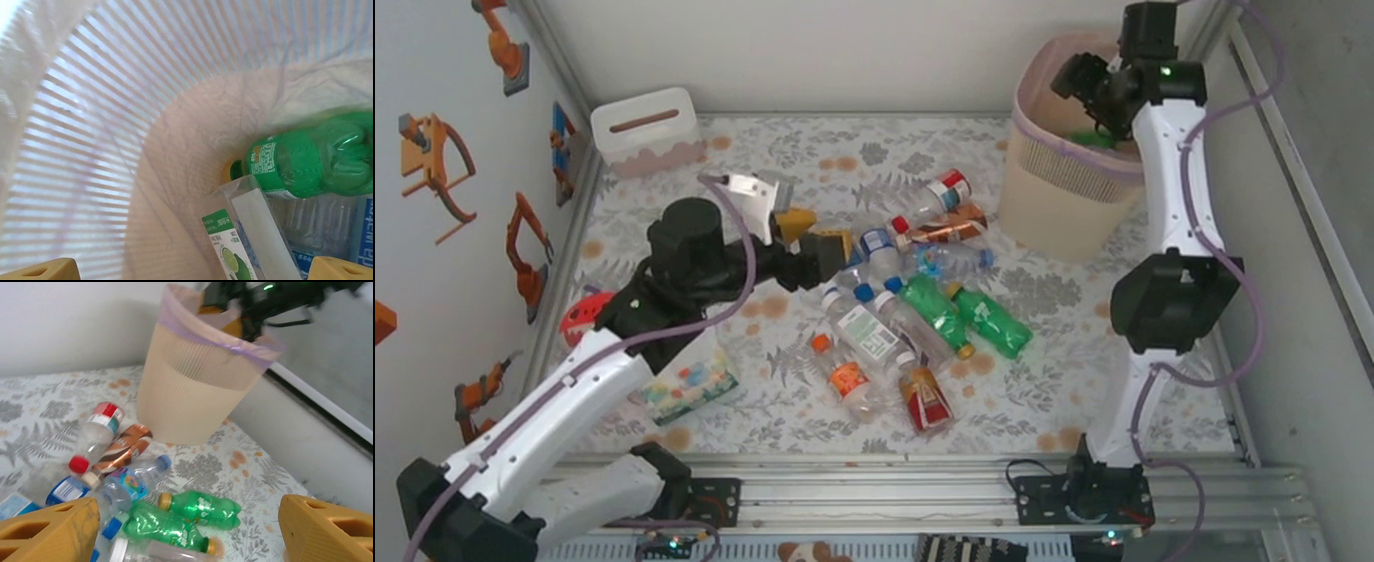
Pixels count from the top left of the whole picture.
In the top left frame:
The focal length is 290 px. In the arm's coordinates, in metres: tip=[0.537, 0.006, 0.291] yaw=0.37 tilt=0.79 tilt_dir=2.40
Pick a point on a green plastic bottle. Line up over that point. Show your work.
Green plastic bottle: pixel (315, 157)
Spot straight below the gripper: (277, 249)
Error right in the image: about 0.040 m
Error up in the image: about 0.069 m
Image right, in the arm's axes = (cos(yaw), sin(yaw)) = (cos(0.37), sin(0.37)) = (0.932, 0.362)
Image up, in the arm's axes = (-sin(yaw), cos(yaw)) = (-0.362, 0.932)
Move = error right * image right + error up * image up = 0.040 * (0.932, 0.362) + 0.069 * (-0.362, 0.932) = (0.012, 0.079) m
Target = tip + move = (0.537, 0.006) + (0.012, 0.079) = (0.549, 0.085) m
Distance to move = sqrt(0.012^2 + 0.079^2) = 0.080 m
Lined up before moving (within 0.02 m)? 0.080 >= 0.02, so no
